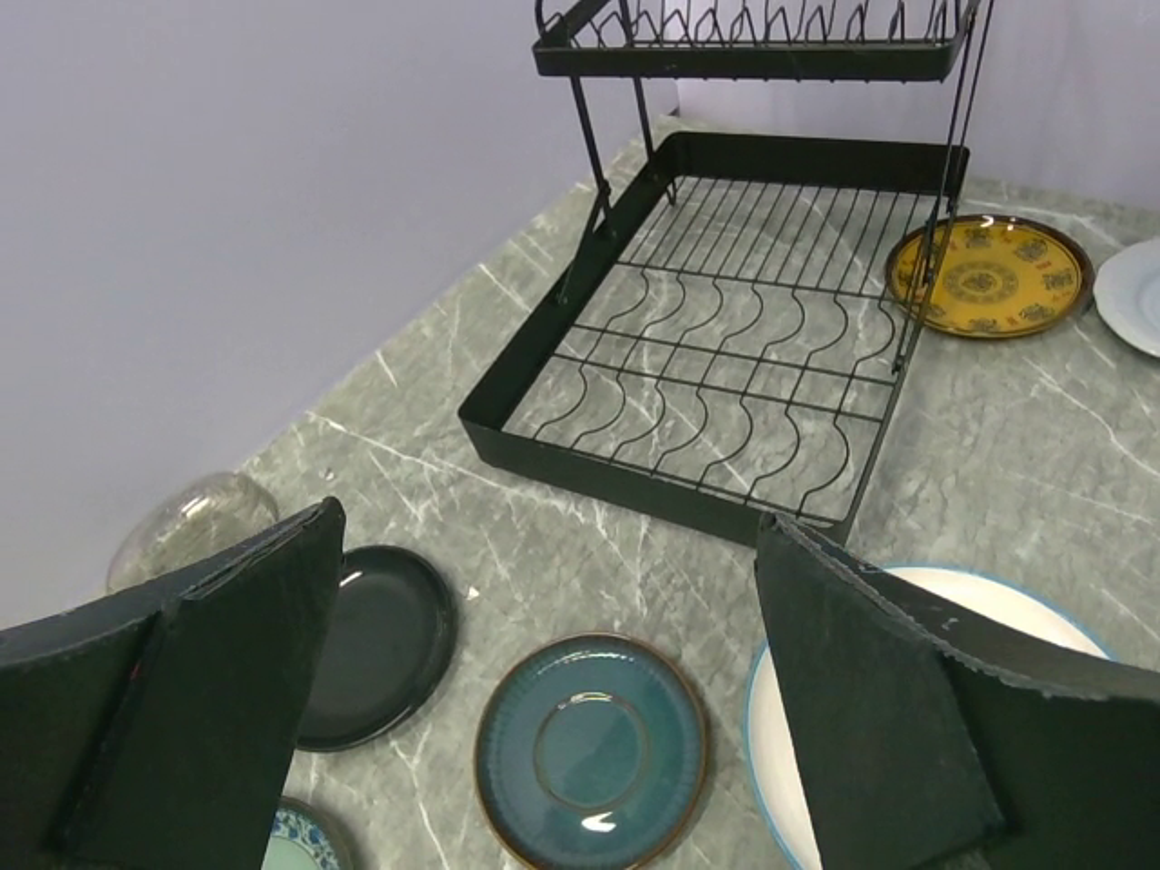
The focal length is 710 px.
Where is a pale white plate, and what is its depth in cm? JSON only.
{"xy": [1001, 602], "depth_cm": 40.9}
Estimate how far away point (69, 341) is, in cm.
52.3
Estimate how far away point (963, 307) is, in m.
0.57
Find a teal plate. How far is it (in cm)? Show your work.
Location: (593, 742)
Opposite edges: (475, 752), (707, 752)
Span in pixels = 707 − 475 = 232 px
True span ≈ 14.0 cm
Depth = focal length × true span ÷ span in pixels = 710 × 14.0 ÷ 232 = 42.8 cm
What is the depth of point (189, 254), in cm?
55.9
